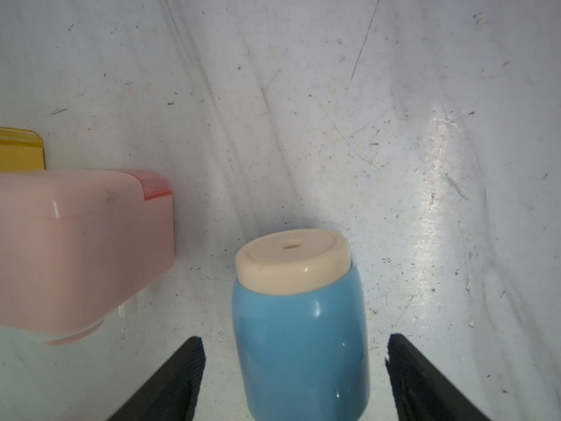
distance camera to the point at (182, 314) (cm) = 17.9
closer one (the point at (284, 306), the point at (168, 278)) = point at (284, 306)
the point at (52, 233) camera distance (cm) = 9.3
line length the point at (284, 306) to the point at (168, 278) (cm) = 12.7
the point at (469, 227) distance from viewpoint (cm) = 14.5
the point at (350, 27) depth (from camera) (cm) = 13.2
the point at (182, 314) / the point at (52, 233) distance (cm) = 10.9
